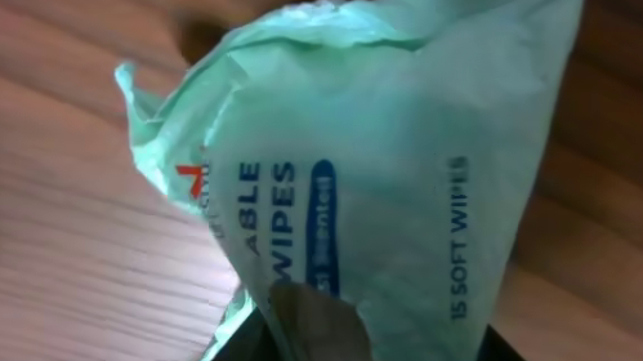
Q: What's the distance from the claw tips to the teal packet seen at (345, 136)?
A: 0.047 m
